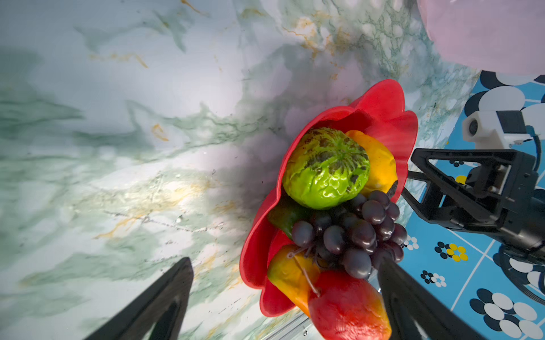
The z-distance from the camera to the spot at 280,325 is 338 mm.
The distance between the lens and the spot at 316,33 is 161 mm.
In camera coordinates, the spot at 120,103 has a depth of 106 mm.
The picture puts the spot at 200,99 at a depth of 128 mm.
The depth of the spot at 67,74 is 91 mm.
The spot at 193,189 sits 149 mm from the camera.
The 3D distance between the spot at 315,16 and the spot at 200,99 comes to 111 mm.
The range from the camera to the spot at 315,16 is 154 mm.
